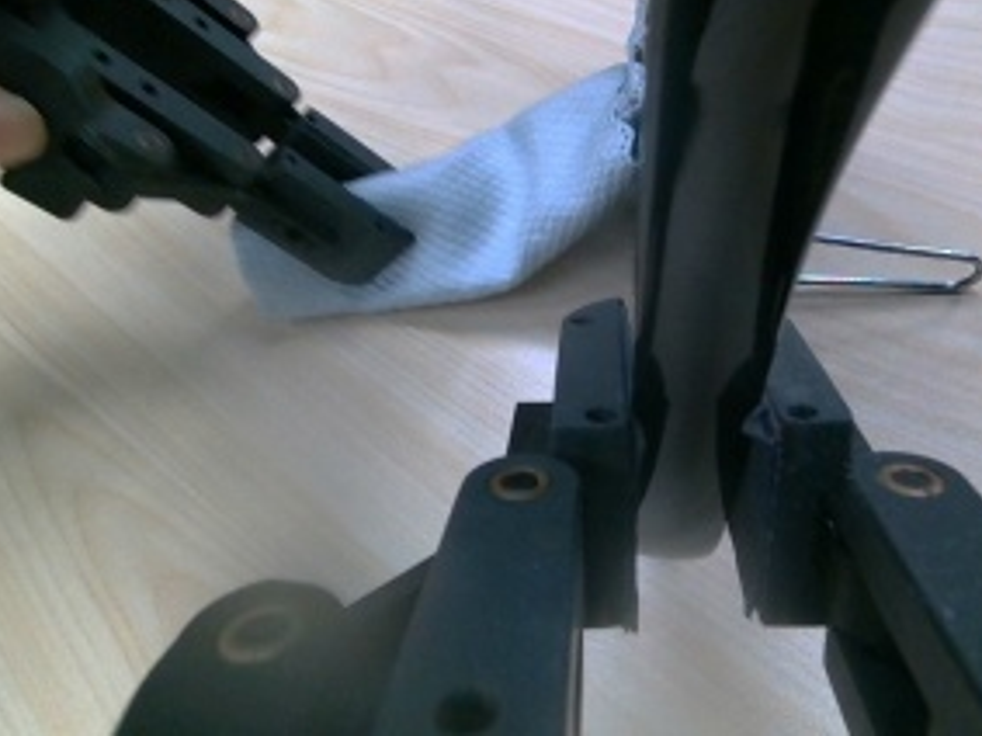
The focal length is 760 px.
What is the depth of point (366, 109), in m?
0.28
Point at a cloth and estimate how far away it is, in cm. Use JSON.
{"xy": [497, 206], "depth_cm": 20.4}
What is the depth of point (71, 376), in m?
0.23
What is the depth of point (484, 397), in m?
0.20
